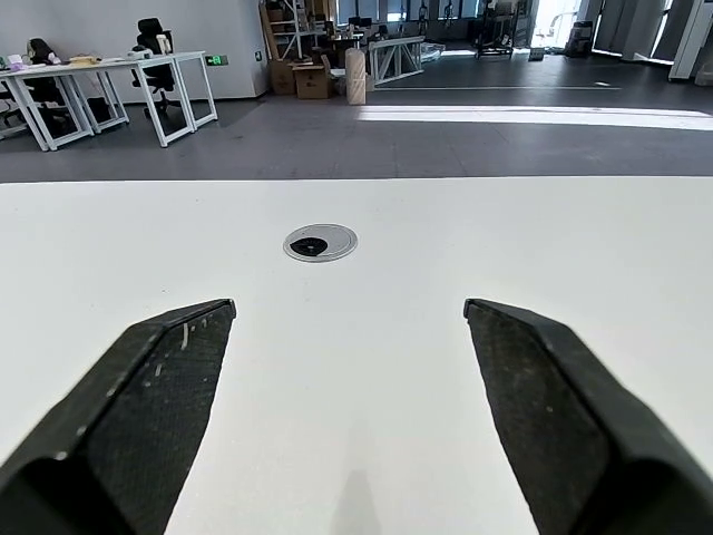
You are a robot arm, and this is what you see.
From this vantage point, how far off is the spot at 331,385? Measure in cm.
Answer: Depth: 16.7 cm.
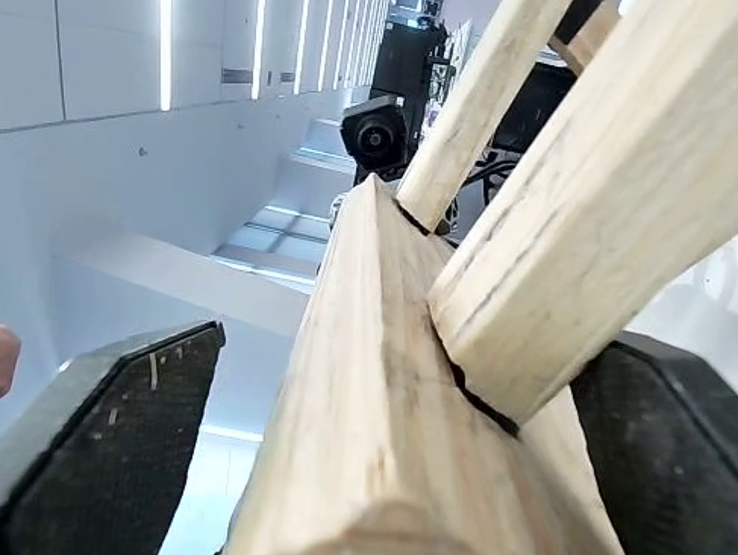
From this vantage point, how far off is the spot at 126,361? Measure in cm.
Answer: Depth: 7.2 cm.
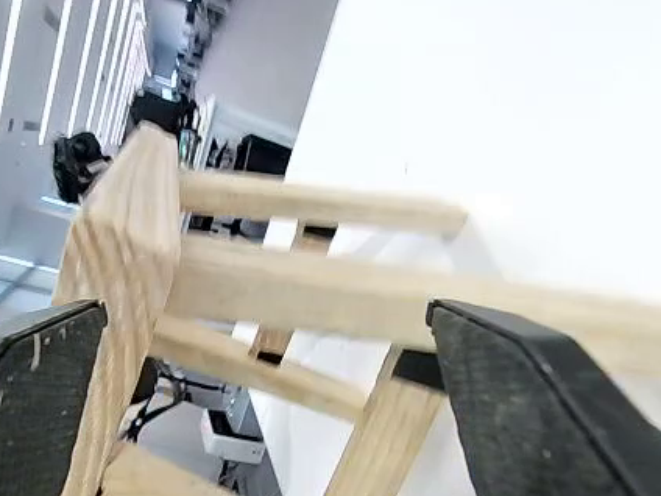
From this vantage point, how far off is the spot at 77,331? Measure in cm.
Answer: Depth: 8.2 cm.
